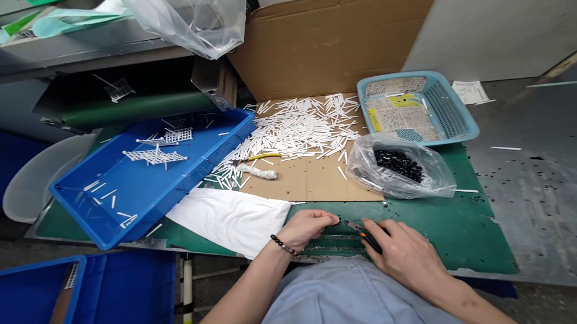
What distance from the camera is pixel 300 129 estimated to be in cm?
53.2

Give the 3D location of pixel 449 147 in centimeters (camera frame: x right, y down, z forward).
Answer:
(39.4, -4.7, 42.2)

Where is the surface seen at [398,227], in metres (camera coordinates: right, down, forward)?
(0.183, 0.144, 0.280)

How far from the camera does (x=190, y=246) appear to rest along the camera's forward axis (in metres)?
0.441

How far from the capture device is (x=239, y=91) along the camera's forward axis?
65.4 cm

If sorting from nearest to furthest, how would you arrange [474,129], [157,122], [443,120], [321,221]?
[321,221], [474,129], [443,120], [157,122]

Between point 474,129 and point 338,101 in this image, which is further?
point 338,101

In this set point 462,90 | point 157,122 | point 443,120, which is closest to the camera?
point 443,120

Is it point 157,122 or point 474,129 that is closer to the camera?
point 474,129

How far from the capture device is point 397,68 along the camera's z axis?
0.464 meters

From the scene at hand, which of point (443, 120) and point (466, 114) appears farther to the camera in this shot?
point (443, 120)

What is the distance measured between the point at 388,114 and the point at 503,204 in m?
0.370

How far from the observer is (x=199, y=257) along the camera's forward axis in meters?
1.333

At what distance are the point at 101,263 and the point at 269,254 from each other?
0.546 m

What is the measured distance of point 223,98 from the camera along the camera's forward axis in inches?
17.70

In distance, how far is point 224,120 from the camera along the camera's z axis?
24.55 inches

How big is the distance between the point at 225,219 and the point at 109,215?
39.6 centimetres

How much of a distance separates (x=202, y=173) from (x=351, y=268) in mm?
473

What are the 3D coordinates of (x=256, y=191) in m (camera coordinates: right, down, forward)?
(-0.083, 0.104, 0.464)

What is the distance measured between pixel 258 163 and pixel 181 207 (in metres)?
0.264

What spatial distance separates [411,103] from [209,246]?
731mm

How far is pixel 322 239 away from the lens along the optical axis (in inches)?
14.77

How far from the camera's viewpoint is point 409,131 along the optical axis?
1.491 ft
